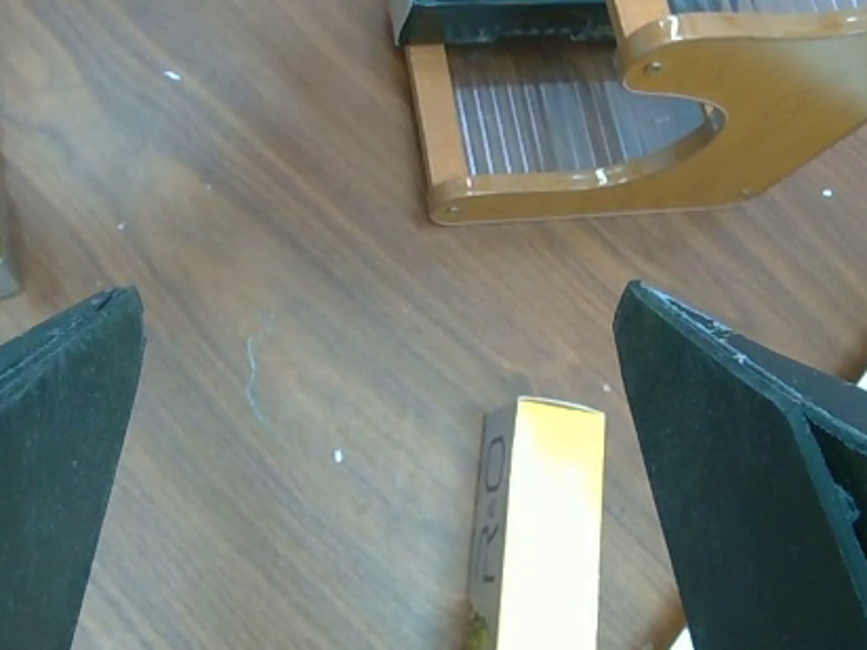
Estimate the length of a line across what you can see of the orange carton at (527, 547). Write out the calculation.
Real size ≈ 5.5 cm
Edge pixels: (471, 544), (597, 551)
Size in pixels = sqrt((597 - 471)^2 + (551 - 544)^2) = 126 px
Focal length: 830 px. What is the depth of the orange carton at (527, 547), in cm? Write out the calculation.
Depth = focal length * real size / size in pixels = 830 * 5.5 / 126 = 36.2 cm
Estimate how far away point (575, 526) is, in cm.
34.0
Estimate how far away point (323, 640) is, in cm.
34.8
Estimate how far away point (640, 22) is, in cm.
30.6
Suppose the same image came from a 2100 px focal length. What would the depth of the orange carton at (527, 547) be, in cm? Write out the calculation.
Depth = focal length * real size / size in pixels = 2100 * 5.5 / 126 = 91.7 cm
